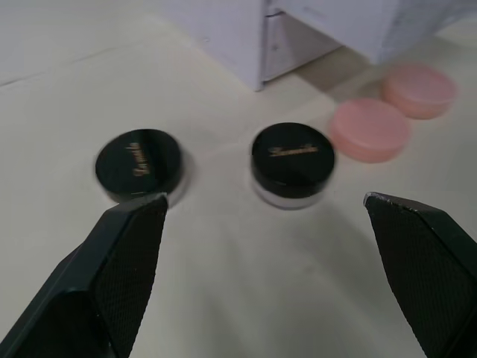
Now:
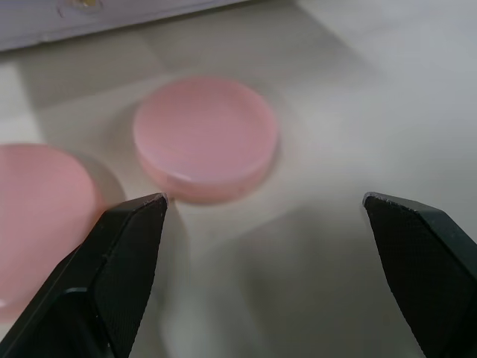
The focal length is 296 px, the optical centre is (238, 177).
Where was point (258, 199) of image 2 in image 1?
[453, 112]
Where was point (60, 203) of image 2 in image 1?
[391, 115]
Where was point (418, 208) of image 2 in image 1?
on the gripper
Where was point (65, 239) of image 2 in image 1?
[405, 125]
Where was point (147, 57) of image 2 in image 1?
[351, 61]
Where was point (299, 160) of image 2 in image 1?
[462, 95]
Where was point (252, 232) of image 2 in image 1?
[458, 124]
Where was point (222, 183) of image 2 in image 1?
[441, 104]
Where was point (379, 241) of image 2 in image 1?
on the gripper
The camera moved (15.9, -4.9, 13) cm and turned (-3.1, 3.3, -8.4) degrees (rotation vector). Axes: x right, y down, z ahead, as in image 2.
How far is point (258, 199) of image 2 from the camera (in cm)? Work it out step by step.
Match in image 1: (453, 112)
Lens distortion: small
Without the rotation = (453, 112) rotated by (3.1, -3.3, 8.4) degrees = (438, 128)
Parallax in x = 438 - 258 = 180 px
Pixels from centre = 438 - 238 = 200 px
Depth = (focal length × move right - pixels from centre × move ahead) / parallax = (296 × 15.9 - 200 × 13) / 180 = (4706.4 - 2600) / 180 = 2106.4 / 180 = 11.7 cm
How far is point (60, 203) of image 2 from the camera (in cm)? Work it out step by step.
Match in image 1: (391, 115)
Lens distortion: small
Without the rotation = (391, 115) rotated by (3.1, -3.3, 8.4) degrees = (380, 122)
Parallax in x = 380 - 60 = 320 px
Pixels from centre = 380 - 238 = 142 px
Depth = (focal length × move right - pixels from centre × move ahead) / parallax = (296 × 15.9 - 142 × 13) / 320 = (4706.4 - 1846) / 320 = 2860.4 / 320 = 8.9 cm
